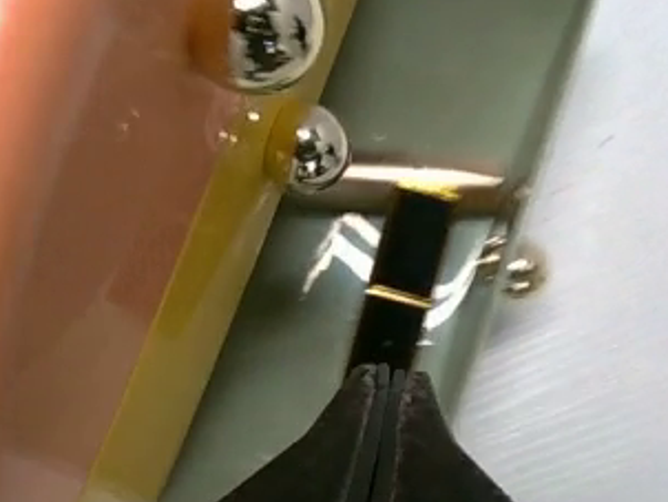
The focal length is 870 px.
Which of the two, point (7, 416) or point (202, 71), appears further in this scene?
point (202, 71)

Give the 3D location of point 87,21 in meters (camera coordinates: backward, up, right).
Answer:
(-0.100, 0.025, -0.027)

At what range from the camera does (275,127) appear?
8.56 inches

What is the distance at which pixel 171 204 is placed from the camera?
0.16 meters

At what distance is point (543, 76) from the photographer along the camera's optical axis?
28.1 cm

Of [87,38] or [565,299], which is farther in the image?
[565,299]

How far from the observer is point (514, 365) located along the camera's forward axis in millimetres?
348

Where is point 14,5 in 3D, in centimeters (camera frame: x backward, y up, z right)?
(-9.4, 2.5, -3.3)

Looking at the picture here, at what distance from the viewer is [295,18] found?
14.6 cm

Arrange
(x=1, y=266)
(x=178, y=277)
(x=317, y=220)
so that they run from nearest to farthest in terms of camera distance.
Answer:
1. (x=1, y=266)
2. (x=178, y=277)
3. (x=317, y=220)

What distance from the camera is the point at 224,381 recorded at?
30.5 centimetres

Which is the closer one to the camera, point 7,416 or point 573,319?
point 7,416

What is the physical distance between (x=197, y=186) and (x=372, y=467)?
0.304ft

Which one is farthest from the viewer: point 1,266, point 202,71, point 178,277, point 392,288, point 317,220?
point 317,220

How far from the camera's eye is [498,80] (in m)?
0.28

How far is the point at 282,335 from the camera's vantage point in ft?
1.09

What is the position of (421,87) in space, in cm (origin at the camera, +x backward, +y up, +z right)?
(-29.0, 5.4, 2.9)

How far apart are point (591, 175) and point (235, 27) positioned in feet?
0.82

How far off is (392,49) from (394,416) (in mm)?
194

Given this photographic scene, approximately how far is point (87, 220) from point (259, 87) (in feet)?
0.14

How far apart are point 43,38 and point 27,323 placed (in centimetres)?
3.7

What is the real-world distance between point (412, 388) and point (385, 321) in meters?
0.16

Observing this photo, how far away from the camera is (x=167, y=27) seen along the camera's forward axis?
0.13m
